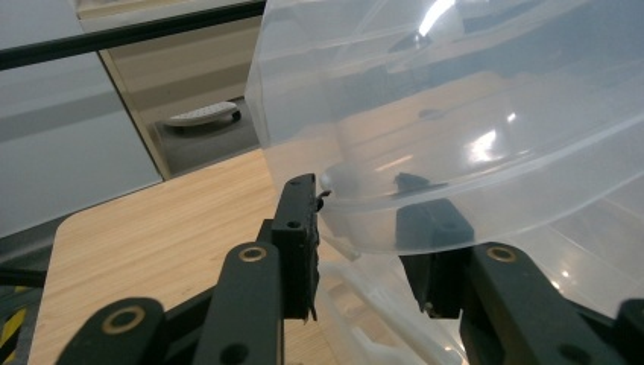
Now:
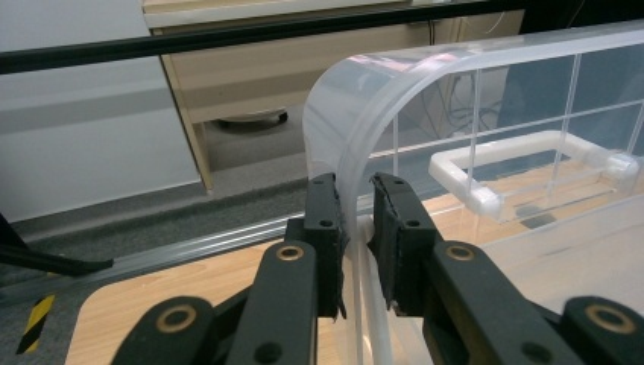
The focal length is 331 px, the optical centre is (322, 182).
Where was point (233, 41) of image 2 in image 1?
[169, 31]
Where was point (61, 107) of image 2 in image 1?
[6, 121]
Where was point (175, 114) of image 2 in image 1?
[126, 117]
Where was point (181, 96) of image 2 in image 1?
[129, 98]
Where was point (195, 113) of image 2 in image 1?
[146, 114]
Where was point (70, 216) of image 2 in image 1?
[31, 235]
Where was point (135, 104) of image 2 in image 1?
[84, 110]
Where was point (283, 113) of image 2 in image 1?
[235, 111]
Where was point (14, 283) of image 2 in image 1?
out of view
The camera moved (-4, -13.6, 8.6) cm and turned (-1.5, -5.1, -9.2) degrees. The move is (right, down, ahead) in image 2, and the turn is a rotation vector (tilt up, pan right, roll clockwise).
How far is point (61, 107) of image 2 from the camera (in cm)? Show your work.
Same point in image 1: (6, 121)
Lens distortion: small
Corrected for the turn = (6, 121) rotated by (1.5, 5.1, 9.2) degrees = (69, 73)
Shift in y = 73 - 107 = -34 px
Pixels from centre = 73 - 182 = -109 px
Depth = (focal length × move down - pixels from centre × move ahead) / shift = (331 × (-13.6) - (-109) × 8.6) / (-34) = (-4501.6 - (-937.4)) / (-34) = -3564.2 / (-34) = 104.8 cm
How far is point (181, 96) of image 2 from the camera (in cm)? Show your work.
Same point in image 1: (129, 98)
Lens distortion: small
Corrected for the turn = (129, 98) rotated by (1.5, 5.1, 9.2) degrees = (181, 66)
Shift in y = 66 - 96 = -30 px
Pixels from centre = 66 - 182 = -116 px
Depth = (focal length × move down - pixels from centre × move ahead) / shift = (331 × (-13.6) - (-116) × 8.6) / (-30) = (-4501.6 - (-997.6)) / (-30) = -3504 / (-30) = 116.8 cm
